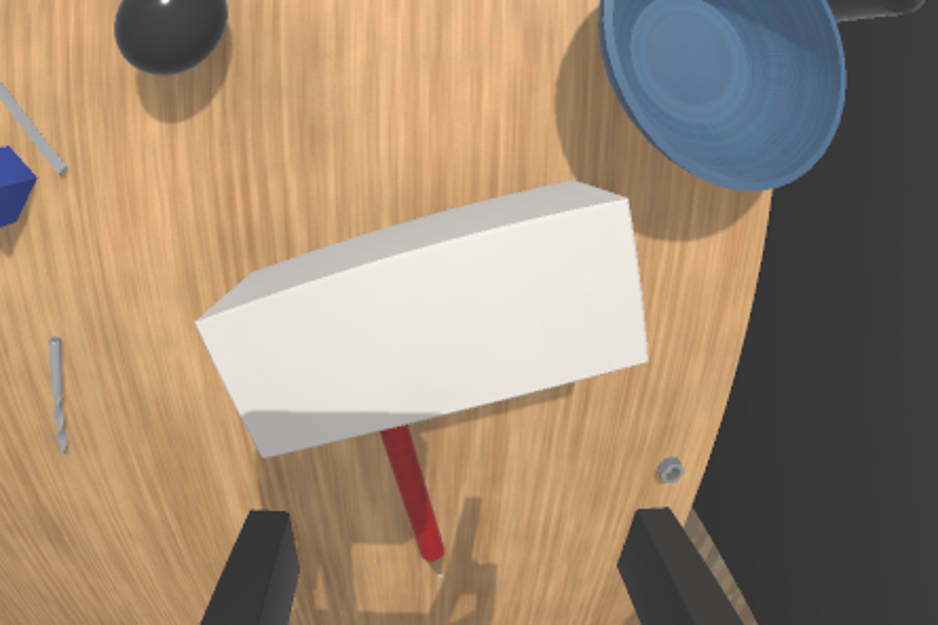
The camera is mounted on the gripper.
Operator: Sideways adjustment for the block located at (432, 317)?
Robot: Left 4 millimetres
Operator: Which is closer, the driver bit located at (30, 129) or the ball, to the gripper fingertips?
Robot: The ball
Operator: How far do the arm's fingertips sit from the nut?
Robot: 203 millimetres
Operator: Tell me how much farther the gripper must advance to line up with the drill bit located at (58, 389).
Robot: 134 millimetres
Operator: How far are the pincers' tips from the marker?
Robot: 151 millimetres
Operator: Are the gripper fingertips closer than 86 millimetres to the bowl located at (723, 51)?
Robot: No
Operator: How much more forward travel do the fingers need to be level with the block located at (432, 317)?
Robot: 73 millimetres
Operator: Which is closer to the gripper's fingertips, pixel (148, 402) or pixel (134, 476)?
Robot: Pixel (148, 402)
